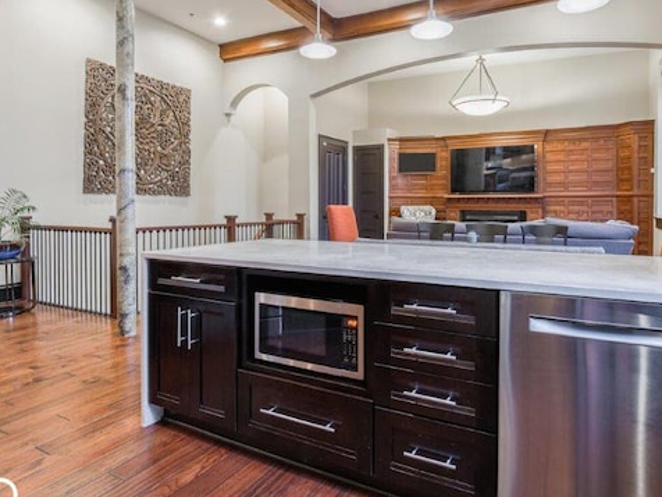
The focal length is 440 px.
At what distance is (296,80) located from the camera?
682cm

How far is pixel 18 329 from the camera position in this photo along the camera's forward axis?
4200 millimetres

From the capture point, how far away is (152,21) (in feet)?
20.6

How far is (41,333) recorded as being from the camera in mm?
4089

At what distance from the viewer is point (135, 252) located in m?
4.23

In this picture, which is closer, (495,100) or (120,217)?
(120,217)

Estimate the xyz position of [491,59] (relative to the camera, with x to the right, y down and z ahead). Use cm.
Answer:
(323, -380, 851)

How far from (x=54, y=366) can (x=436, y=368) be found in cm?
291

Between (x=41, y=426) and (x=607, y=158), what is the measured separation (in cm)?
913

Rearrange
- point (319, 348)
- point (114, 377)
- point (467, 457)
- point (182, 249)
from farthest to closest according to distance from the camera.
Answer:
point (114, 377), point (182, 249), point (319, 348), point (467, 457)

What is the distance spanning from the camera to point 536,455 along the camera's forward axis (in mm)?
1460

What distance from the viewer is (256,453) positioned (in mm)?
2154

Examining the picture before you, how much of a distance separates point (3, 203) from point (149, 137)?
2073 mm

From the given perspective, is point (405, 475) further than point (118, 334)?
No

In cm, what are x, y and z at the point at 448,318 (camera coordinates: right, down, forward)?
(42, 25, 158)

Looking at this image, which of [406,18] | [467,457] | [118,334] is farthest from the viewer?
[406,18]

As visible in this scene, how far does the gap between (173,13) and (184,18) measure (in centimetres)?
20

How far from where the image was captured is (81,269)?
207 inches

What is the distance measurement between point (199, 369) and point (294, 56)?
5.84m

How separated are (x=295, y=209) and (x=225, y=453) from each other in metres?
5.16

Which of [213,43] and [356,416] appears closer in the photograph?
[356,416]

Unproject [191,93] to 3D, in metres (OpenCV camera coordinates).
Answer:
(-2.22, -2.47, 6.97)

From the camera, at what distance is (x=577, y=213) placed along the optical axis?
8.26 metres
